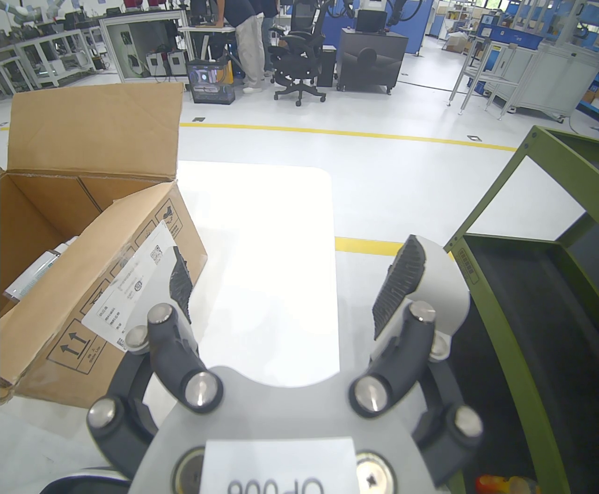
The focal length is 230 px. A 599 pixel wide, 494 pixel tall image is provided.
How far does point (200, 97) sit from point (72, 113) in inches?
112.16

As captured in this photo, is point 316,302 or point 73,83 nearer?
point 316,302

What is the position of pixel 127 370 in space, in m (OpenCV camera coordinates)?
(-0.052, 0.043, 0.071)

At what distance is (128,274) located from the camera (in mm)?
222

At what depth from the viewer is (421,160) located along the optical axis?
1787 millimetres

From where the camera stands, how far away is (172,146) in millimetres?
265

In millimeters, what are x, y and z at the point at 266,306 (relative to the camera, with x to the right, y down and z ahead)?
(-34, 101, 340)

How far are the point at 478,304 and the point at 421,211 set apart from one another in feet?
3.31

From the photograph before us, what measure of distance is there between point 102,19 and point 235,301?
4050 mm

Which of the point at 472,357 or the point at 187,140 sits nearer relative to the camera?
the point at 472,357

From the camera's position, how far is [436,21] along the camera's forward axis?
4.79 meters

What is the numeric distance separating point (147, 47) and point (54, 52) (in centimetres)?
208.3

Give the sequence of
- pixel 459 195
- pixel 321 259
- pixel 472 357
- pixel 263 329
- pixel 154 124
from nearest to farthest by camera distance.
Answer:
1. pixel 154 124
2. pixel 263 329
3. pixel 321 259
4. pixel 472 357
5. pixel 459 195

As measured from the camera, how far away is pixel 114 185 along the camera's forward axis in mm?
274

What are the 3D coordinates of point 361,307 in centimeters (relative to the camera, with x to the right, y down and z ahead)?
(32.4, 30.5, 98.9)

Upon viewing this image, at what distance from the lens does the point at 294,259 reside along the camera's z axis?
0.39m

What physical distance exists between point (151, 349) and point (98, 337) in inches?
7.30

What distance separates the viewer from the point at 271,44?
3101 millimetres

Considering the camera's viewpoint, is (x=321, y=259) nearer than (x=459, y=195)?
Yes

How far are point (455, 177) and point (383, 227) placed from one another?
2.941 ft

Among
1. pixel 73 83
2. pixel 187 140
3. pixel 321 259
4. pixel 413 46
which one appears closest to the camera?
pixel 321 259

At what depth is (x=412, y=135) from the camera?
2.07 metres

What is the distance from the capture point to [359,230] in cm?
129.0
